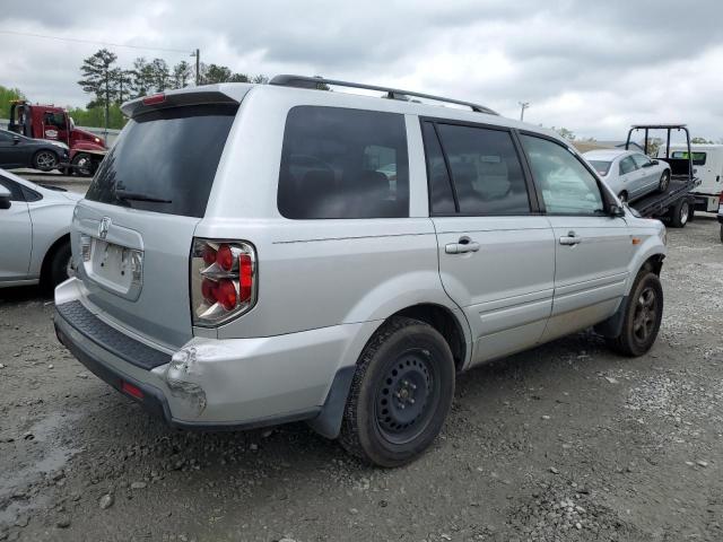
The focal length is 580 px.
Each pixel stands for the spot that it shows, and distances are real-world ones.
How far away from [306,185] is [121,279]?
0.99 metres

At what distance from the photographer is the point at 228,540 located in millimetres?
2451

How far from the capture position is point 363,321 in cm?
264

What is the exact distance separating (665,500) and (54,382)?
379 centimetres

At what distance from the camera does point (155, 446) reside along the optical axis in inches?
125

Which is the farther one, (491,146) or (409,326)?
(491,146)

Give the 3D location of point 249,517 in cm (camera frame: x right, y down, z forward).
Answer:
(-50, 110, 261)

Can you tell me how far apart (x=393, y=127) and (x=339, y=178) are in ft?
1.63

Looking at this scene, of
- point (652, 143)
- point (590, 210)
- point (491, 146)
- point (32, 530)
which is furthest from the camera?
point (652, 143)

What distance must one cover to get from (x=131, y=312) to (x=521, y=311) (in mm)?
2200

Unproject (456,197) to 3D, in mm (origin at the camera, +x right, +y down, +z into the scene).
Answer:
(521, -404, 3189)

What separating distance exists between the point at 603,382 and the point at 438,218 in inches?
89.0

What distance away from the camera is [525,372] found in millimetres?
4539

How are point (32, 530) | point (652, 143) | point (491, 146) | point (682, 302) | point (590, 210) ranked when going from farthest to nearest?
point (652, 143) > point (682, 302) > point (590, 210) > point (491, 146) > point (32, 530)

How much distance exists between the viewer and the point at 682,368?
4.73 m

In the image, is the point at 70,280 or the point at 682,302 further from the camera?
the point at 682,302

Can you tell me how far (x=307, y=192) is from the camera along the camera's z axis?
2539mm

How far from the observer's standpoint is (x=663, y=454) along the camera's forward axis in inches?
130

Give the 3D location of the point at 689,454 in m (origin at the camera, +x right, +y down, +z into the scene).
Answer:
(1.87, 1.04, 3.32)

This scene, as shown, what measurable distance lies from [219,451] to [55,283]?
3538mm

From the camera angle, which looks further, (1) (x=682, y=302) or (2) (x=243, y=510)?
(1) (x=682, y=302)

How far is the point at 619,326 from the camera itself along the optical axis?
4.71 metres

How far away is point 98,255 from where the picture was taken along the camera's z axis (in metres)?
2.98
